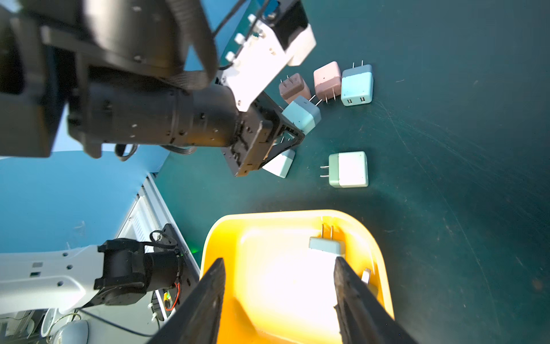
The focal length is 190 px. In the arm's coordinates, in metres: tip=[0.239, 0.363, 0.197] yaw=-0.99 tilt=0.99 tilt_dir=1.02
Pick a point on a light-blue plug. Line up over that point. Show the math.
Light-blue plug: pixel (358, 81)
Going straight down, the gripper lands at: (355, 260)
Error right in the image ≈ 0.041 m
Error up in the image ≈ 0.218 m
Image right, in the arm's axes = (cos(yaw), sin(yaw)) = (cos(-0.99), sin(-0.99)) = (0.549, -0.836)
Image up, in the arm's axes = (-sin(yaw), cos(yaw)) = (0.836, 0.549)
Move = error right × image right + error up × image up = 0.041 × (0.549, -0.836) + 0.218 × (0.836, 0.549) = (0.205, 0.085) m
New position = tip + move = (0.239, 0.363) + (0.205, 0.085) = (0.444, 0.448) m
Distance to move = √(0.205² + 0.085²) = 0.222 m
Already lined up (within 0.02 m)? 0.222 ≥ 0.02, so no
